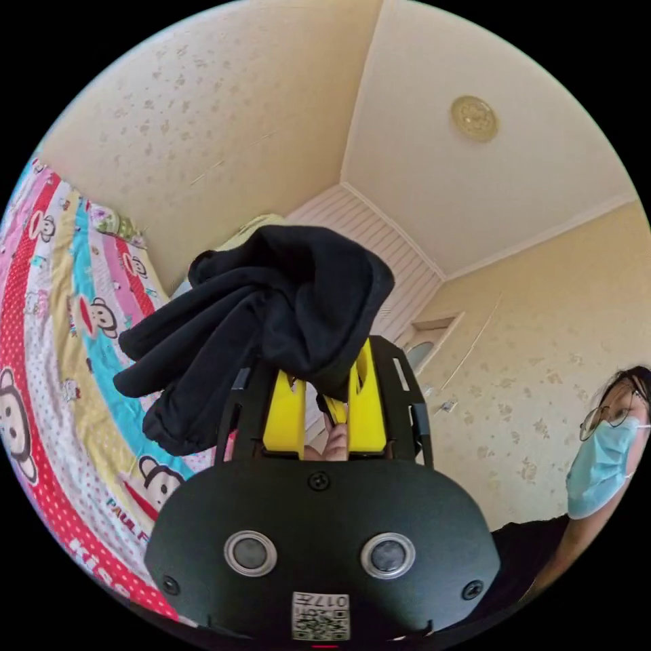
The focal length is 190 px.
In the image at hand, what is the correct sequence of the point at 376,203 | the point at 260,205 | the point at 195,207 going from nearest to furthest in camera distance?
the point at 195,207 → the point at 260,205 → the point at 376,203

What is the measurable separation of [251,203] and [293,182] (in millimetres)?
500

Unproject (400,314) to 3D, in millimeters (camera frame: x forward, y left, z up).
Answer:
(2275, -888, 221)

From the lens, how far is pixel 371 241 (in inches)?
88.30

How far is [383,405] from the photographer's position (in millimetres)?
76

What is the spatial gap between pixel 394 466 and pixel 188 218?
1742 mm

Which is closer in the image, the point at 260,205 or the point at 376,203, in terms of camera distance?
the point at 260,205

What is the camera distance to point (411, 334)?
229.9 cm

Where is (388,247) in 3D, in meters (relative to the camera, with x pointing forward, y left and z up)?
(2.280, -0.781, 1.113)

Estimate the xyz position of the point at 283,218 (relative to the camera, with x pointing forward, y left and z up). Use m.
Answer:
(2.004, 0.544, 1.353)

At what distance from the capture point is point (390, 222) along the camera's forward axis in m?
2.281

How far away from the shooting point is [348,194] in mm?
2224

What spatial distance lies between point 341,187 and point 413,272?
1.549 metres

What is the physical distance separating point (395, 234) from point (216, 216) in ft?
7.063

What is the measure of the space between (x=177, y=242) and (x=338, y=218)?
1846mm

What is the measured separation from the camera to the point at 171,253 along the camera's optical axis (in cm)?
115.2

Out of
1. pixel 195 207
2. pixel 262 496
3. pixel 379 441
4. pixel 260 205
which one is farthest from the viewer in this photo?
pixel 260 205

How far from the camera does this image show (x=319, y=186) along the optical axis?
1.936 metres

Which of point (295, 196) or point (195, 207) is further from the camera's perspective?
point (295, 196)

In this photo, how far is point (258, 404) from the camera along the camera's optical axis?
0.241 feet

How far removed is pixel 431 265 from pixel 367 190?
133.5 centimetres

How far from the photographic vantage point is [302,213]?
2.107 metres
